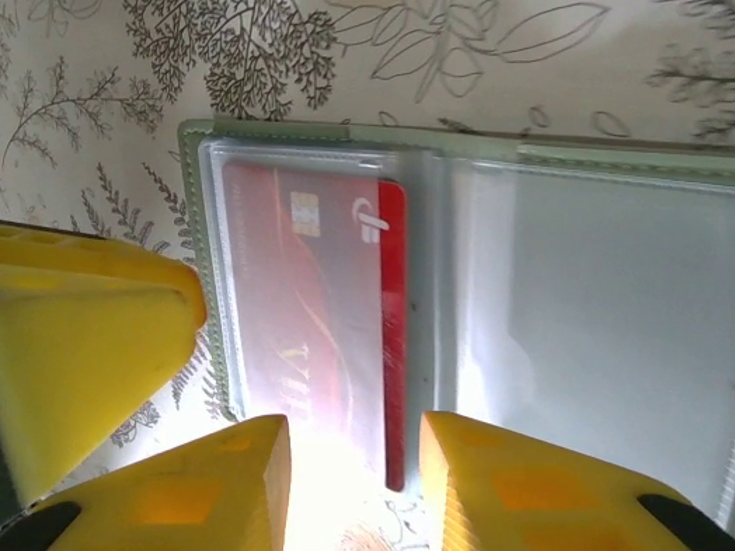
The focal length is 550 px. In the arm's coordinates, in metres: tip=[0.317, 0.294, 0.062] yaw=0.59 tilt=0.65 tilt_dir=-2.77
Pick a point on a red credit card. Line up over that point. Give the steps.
Red credit card: pixel (310, 302)
Where the gripper would land: (462, 339)
Offset right in the picture ≈ -0.040 m
Offset up in the picture ≈ 0.001 m
Picture right, in the arm's axes = (cos(yaw), sin(yaw)) = (cos(0.59), sin(0.59)) = (0.831, 0.556)
Picture up, in the arm's axes = (-sin(yaw), cos(yaw)) = (-0.556, 0.831)
Move = offset right × picture right + offset up × picture up = -0.040 × (0.831, 0.556) + 0.001 × (-0.556, 0.831) = (-0.034, -0.021) m
New position = tip + move = (0.317, 0.294) + (-0.034, -0.021) = (0.283, 0.273) m
Length of the move = √((-0.034)² + (-0.021)²) = 0.040 m
Lined up before the move (within 0.02 m)? 0.040 ≥ 0.02, so no
